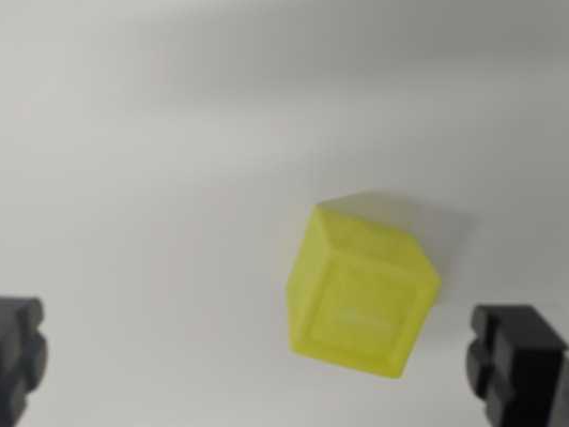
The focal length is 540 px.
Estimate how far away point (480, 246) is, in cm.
29.6
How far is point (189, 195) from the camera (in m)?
0.288
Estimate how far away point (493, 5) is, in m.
0.259
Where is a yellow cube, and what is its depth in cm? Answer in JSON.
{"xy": [364, 281], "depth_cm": 24.5}
